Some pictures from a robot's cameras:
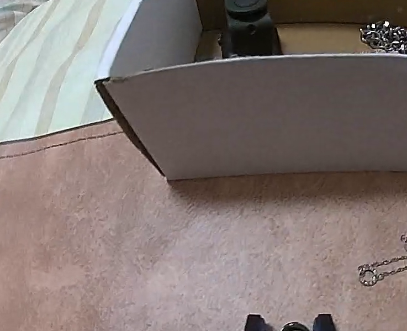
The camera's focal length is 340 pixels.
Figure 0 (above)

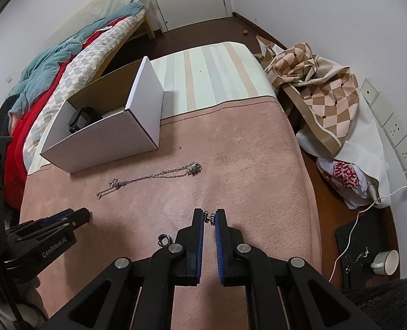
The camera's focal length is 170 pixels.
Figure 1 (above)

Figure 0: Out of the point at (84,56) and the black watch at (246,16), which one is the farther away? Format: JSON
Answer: {"value": "point at (84,56)"}
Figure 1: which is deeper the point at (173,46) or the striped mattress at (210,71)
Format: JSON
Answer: {"value": "point at (173,46)"}
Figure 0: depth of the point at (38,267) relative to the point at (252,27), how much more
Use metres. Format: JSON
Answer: {"value_m": 0.023}
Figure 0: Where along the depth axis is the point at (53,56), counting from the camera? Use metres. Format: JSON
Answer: {"value_m": 0.258}
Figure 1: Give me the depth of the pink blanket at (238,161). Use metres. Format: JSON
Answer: {"value_m": 0.171}
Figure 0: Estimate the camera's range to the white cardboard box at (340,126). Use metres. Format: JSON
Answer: {"value_m": 0.114}
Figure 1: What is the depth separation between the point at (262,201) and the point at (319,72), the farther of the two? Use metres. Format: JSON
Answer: {"value_m": 0.333}
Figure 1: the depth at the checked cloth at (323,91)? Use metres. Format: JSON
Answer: {"value_m": 0.473}
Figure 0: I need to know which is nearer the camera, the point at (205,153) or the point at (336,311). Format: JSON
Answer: {"value": "point at (336,311)"}
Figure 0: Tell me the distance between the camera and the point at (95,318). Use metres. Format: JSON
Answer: {"value_m": 0.136}
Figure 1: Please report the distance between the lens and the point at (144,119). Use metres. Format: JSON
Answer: {"value_m": 0.172}
